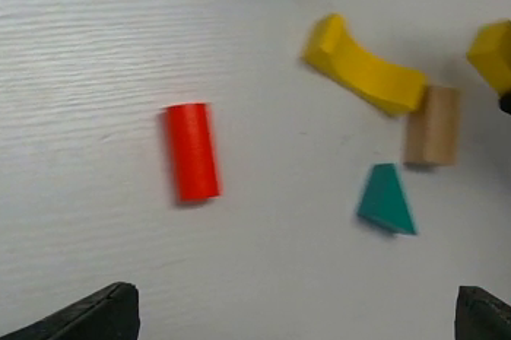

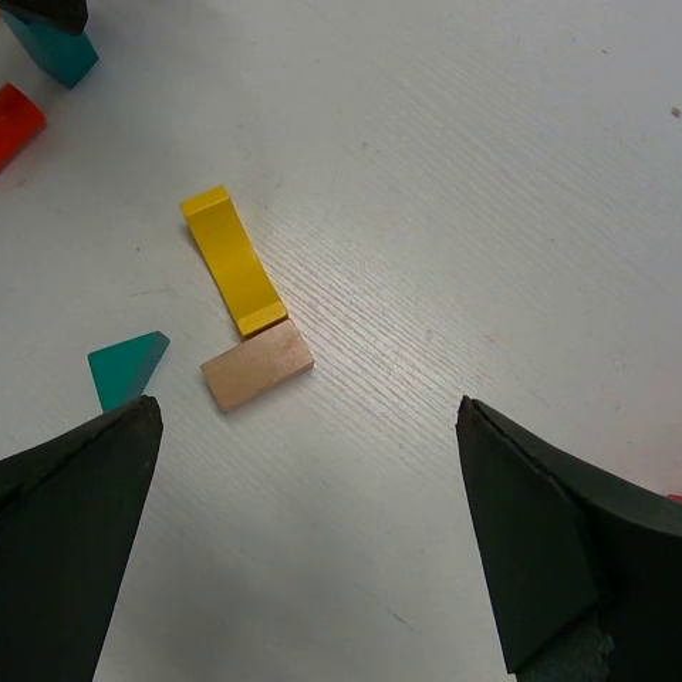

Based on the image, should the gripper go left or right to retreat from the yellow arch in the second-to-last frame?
left
